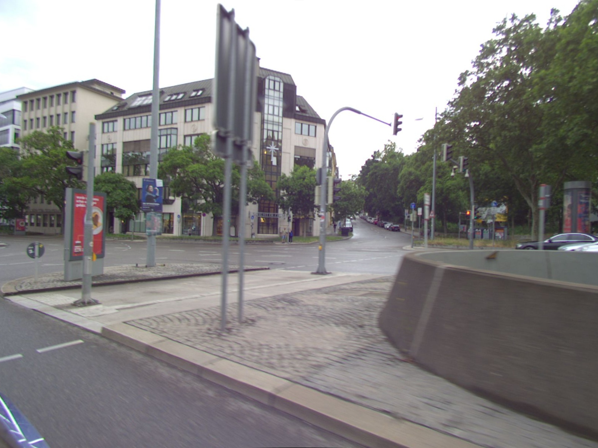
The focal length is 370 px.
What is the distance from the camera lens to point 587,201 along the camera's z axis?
23.5 m

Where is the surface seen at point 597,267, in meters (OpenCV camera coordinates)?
(6.80, 0.95, 8.44)

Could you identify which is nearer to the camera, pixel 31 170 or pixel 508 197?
pixel 508 197

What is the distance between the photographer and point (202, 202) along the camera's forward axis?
49.7 m

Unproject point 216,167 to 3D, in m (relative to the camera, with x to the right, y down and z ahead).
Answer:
(-8.79, -5.89, 39.73)

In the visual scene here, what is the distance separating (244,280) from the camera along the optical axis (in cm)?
1098

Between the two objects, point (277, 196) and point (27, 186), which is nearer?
point (277, 196)

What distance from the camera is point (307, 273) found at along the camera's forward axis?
1280cm

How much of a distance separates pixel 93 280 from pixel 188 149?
35.1 meters

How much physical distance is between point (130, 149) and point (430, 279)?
56255 mm

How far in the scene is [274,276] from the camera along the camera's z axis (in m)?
12.0

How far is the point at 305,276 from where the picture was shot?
11873 millimetres

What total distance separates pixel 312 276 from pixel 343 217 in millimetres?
50991

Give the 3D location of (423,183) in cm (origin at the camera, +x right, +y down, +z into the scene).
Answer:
(1788, -567, 5328)

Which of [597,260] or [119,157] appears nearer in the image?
[597,260]

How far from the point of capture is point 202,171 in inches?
1522

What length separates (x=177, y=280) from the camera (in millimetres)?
10870

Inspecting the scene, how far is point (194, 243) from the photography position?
3904 cm

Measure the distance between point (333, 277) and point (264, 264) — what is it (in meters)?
5.53

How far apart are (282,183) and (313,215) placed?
1106 cm

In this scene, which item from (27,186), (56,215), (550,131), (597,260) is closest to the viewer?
(597,260)

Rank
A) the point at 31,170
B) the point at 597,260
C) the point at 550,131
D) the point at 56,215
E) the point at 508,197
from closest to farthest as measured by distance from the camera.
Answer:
the point at 597,260 < the point at 550,131 < the point at 508,197 < the point at 31,170 < the point at 56,215

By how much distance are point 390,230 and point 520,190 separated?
38291 mm
